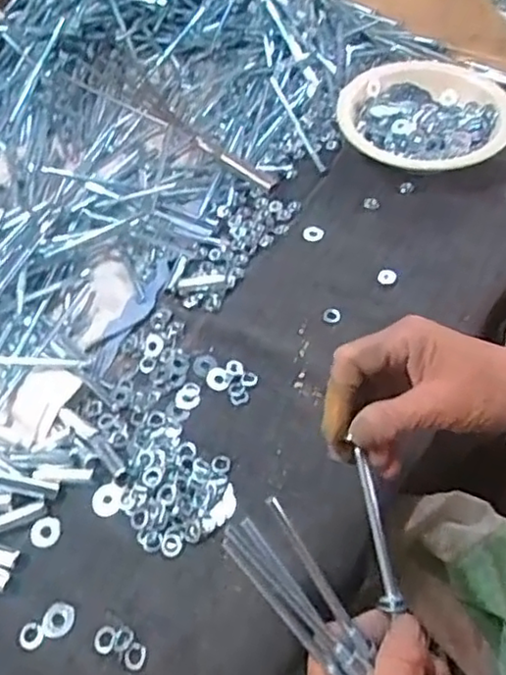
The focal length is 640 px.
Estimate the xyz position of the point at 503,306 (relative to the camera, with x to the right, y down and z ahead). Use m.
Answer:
(0.230, -0.030, 0.591)

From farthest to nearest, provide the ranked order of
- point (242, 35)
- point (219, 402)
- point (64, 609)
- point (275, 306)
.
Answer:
1. point (242, 35)
2. point (275, 306)
3. point (219, 402)
4. point (64, 609)

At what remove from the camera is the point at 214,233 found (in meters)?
0.600

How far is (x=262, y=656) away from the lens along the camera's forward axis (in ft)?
1.309

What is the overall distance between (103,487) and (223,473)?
0.084 metres

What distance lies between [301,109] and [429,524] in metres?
0.457

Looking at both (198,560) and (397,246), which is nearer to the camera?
(198,560)

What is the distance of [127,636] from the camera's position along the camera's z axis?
1.320 feet

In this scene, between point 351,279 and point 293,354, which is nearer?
point 293,354

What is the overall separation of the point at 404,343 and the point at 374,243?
254mm

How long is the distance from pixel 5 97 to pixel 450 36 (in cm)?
58.2

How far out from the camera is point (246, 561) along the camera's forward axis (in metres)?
0.355

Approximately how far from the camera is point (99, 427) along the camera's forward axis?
48.8 cm

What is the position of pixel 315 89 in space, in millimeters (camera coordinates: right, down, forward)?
(73, -291, 723)

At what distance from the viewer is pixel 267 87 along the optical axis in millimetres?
719

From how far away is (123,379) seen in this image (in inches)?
20.24

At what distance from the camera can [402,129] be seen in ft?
2.112

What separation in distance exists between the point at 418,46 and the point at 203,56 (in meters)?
0.274

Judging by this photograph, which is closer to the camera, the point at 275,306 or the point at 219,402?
the point at 219,402

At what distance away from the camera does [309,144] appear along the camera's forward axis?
0.676 meters

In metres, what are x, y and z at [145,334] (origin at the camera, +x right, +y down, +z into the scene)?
(-0.090, -0.004, 0.537)

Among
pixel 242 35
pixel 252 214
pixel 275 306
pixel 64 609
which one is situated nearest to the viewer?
pixel 64 609

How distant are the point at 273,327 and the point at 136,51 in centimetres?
47.7
